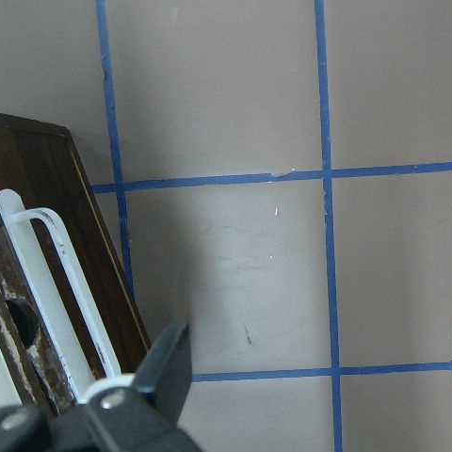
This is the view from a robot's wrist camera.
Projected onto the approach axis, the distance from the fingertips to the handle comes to 18.1 centimetres.
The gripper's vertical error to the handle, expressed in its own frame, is 0.6 centimetres up.
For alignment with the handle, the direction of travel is left.
